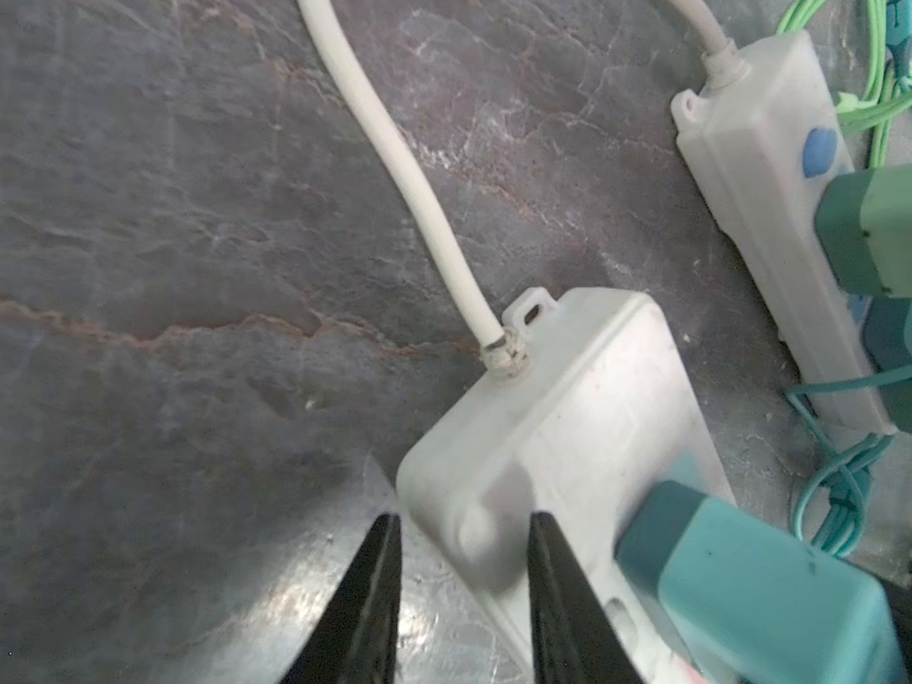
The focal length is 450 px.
Please estimate how far the strip @ (573, 398) lies ahead of the gripper tips along its pointing axis. Give it in millimetres. A rough figure will do. Reply in plain English.
Along the gripper's pointing direction, the strip @ (573, 398) lies ahead of the fingertips by 19 millimeters.
Based on this wrist cam shot, is the strip @ (573, 398) left of where the TCP is now? Write 1 for yes and 0 for no.
0
my fingertips and the teal plug @ (768, 593), less than 28 millimeters apart? Write 1 for yes and 0 for no.
0
